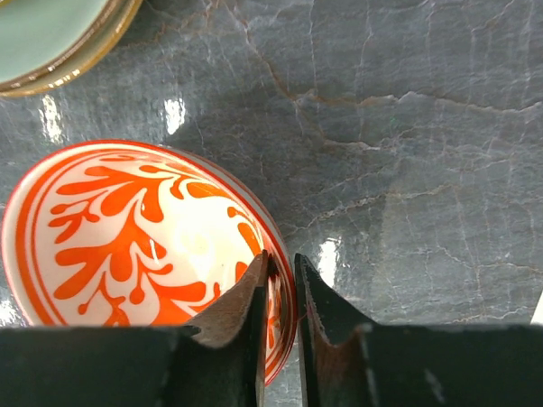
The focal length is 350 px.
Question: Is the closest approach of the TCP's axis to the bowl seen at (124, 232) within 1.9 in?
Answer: No

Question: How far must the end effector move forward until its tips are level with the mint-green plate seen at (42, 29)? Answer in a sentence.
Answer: Along the tool axis, the mint-green plate seen at (42, 29) sits beyond the tool tip by 2 in.

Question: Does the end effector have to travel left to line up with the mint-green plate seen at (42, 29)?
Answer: Yes

